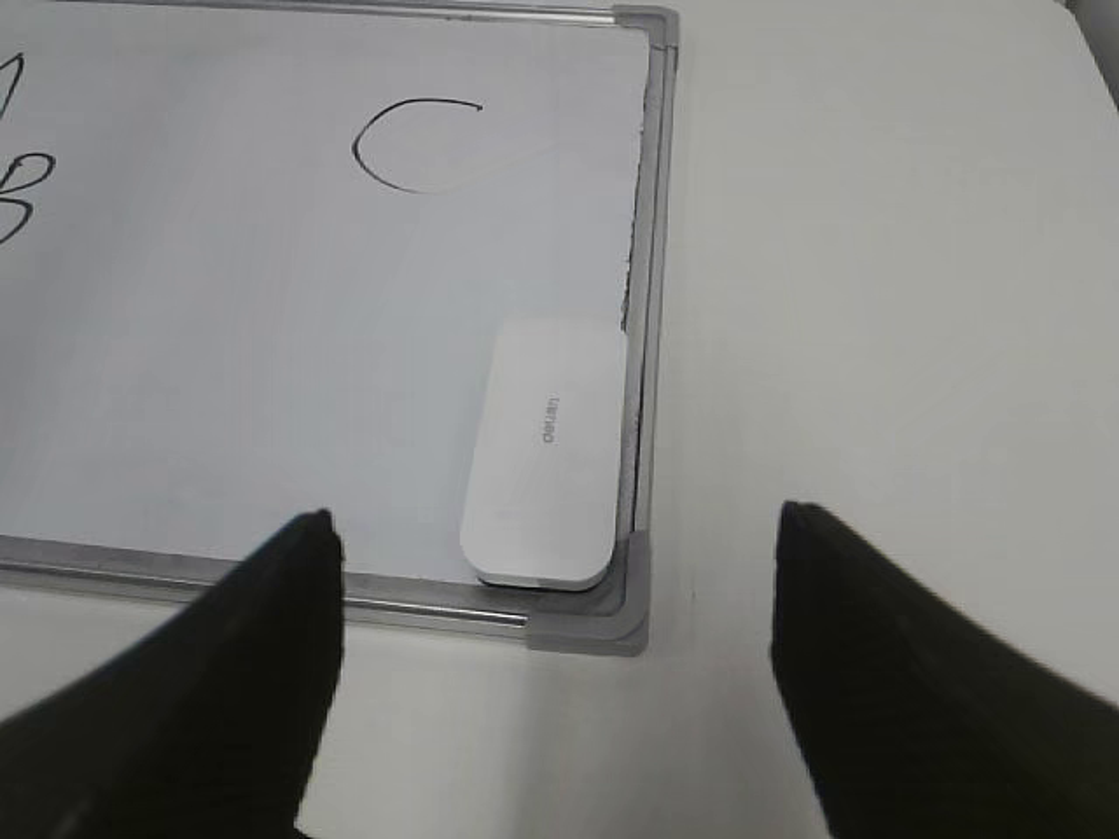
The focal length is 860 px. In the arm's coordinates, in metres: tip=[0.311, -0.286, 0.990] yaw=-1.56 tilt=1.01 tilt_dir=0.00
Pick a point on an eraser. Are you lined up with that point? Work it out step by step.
Eraser: pixel (544, 451)
Where the gripper would land if lowered vertically: (537, 803)
Offset right in the picture ≈ 0.003 m
Offset up in the picture ≈ 0.128 m
Picture right, in the arm's axes = (cos(yaw), sin(yaw)) = (cos(-1.56), sin(-1.56)) = (0.011, -1.000)
Picture up, in the arm's axes = (-sin(yaw), cos(yaw)) = (1.000, 0.011)
Move = offset right * picture right + offset up * picture up = 0.003 * (0.011, -1.000) + 0.128 * (1.000, 0.011) = (0.128, -0.002) m
New position = tip + move = (0.311, -0.286) + (0.128, -0.002) = (0.439, -0.288) m
Length of the move = sqrt(0.128^2 + (-0.002)^2) = 0.128 m
Lined up (within 0.02 m)? 0.128 >= 0.02, so no
